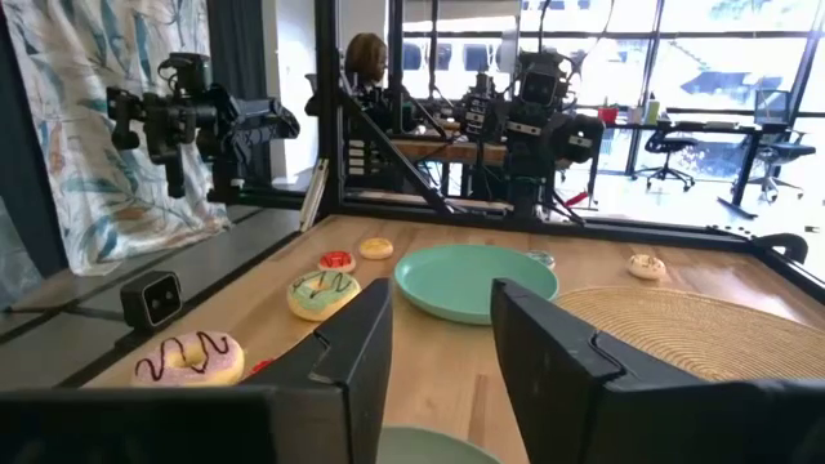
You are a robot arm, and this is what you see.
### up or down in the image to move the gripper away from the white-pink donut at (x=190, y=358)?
up

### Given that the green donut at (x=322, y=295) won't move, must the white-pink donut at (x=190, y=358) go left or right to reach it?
right

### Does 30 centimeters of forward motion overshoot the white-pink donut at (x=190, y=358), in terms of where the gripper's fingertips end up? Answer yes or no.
Yes.

